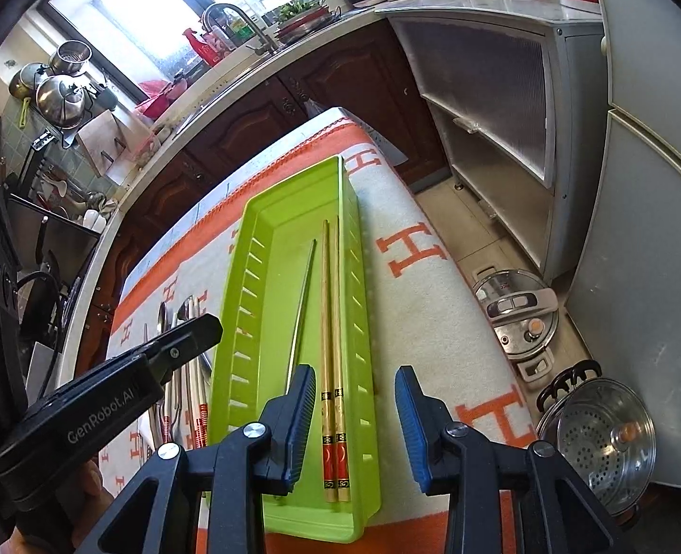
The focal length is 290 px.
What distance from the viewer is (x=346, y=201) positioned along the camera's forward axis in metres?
0.23

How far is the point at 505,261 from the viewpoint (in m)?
0.81

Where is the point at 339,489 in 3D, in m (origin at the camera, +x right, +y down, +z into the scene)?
(-0.002, 0.133, 0.148)

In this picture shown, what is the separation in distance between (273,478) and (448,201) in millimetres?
1129

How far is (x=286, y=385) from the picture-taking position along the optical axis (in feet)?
0.70

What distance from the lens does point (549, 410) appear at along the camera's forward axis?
16.58 inches

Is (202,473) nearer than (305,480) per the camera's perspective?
Yes

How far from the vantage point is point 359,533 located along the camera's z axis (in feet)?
0.32

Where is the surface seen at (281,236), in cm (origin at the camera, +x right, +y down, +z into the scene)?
(-6.5, -4.6, 31.6)

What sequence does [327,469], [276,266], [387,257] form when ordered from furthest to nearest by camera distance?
[276,266], [387,257], [327,469]

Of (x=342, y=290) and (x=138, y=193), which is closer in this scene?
(x=342, y=290)

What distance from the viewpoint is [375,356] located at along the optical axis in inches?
7.68

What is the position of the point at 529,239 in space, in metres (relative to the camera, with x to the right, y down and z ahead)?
(0.512, -0.113, 0.670)

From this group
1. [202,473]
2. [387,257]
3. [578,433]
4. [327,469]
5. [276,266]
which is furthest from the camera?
[578,433]

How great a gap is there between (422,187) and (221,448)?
1.20 metres

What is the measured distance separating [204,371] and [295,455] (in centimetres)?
24.6

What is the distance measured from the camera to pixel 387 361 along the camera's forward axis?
0.19m

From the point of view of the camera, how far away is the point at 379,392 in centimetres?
17.9

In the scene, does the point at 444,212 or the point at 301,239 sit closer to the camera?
the point at 301,239

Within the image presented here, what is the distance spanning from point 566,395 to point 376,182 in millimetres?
515

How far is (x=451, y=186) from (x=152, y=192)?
1.13m

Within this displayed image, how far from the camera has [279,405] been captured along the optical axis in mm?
91
